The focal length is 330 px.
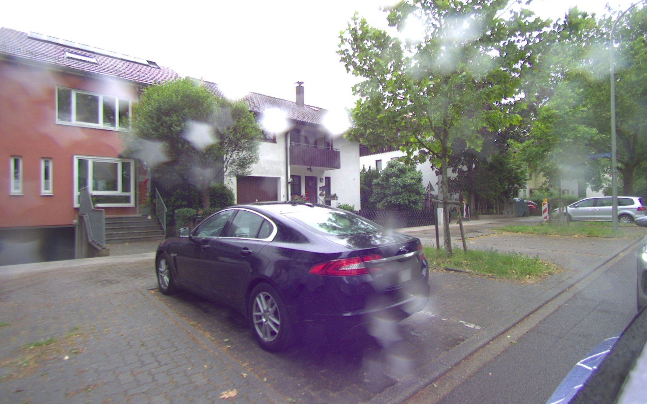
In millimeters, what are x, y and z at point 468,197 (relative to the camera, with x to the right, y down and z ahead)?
(12011, -44, 26928)

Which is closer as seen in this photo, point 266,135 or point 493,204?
point 266,135

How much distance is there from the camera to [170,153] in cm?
1138

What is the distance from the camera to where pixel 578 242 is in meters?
11.3

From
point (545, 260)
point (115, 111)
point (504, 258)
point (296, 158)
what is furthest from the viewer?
point (296, 158)

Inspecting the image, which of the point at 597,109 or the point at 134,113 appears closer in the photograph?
the point at 134,113

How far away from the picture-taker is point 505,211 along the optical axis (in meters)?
27.0

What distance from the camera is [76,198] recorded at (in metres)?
13.7

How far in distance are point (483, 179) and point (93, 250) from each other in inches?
965

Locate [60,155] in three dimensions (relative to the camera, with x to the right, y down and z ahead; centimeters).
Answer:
(-1041, -167, 1347)

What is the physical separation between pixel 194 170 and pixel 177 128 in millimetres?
2731

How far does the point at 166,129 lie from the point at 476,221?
63.2 feet

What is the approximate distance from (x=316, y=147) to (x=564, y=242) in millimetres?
13307

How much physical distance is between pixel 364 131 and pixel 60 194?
1264cm

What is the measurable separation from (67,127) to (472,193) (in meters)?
24.3

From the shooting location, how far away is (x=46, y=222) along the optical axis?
13122 millimetres

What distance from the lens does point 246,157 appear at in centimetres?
1306

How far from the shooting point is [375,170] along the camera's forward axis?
31.4m

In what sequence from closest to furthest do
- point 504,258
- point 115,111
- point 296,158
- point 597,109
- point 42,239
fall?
point 504,258
point 42,239
point 115,111
point 296,158
point 597,109

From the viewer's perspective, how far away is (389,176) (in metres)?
21.1

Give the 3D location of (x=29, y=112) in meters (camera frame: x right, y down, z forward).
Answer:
(-11.18, -3.17, 12.91)

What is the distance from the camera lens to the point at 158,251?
222 inches

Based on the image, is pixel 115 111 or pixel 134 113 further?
pixel 115 111
